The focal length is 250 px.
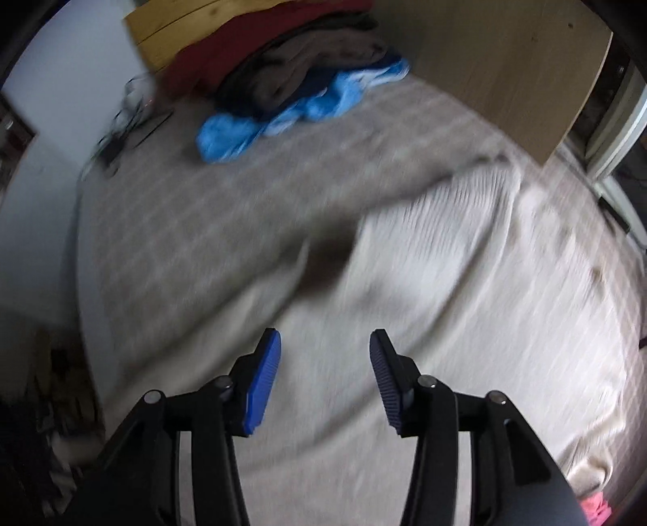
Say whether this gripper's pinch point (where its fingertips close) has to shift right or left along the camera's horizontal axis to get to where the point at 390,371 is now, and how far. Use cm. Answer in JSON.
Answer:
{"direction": "right", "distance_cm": 2.3}

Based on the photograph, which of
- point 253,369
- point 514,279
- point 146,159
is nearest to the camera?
point 253,369

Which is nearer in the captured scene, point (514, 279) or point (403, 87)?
point (514, 279)

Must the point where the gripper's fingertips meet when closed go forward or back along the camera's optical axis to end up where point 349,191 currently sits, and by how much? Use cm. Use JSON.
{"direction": "forward", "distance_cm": 5.6}

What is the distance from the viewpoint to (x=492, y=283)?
14.3cm

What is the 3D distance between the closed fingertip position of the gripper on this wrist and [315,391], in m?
0.036

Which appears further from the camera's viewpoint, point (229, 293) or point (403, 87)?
point (403, 87)

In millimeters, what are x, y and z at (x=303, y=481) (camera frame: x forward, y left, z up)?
(113, 13, -130)

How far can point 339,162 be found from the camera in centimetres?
19.8

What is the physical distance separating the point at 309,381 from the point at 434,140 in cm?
22.8

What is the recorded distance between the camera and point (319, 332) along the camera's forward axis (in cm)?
14.7

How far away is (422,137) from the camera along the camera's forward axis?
20.1 cm

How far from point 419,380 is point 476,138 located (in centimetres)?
24.4

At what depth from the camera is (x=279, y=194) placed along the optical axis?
19.3cm

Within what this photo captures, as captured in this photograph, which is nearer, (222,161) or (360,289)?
(360,289)

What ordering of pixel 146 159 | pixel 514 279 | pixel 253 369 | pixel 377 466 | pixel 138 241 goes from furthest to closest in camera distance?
pixel 146 159
pixel 138 241
pixel 514 279
pixel 377 466
pixel 253 369

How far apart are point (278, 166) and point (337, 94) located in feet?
0.393

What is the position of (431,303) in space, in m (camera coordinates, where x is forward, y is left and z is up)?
(0.146, -0.067, -0.021)

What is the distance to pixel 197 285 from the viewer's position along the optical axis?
17.4 cm

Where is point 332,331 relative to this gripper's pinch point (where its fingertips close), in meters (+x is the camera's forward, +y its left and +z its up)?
(0.018, -0.004, 0.000)

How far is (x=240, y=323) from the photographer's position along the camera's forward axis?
15.5 cm

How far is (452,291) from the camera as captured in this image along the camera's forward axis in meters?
0.146

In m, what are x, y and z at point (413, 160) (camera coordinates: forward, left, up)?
(0.190, -0.077, 0.093)

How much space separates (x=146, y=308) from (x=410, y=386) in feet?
0.678

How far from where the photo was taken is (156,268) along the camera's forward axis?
18.7 centimetres

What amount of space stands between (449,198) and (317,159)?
11.4cm

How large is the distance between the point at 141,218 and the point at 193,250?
101mm
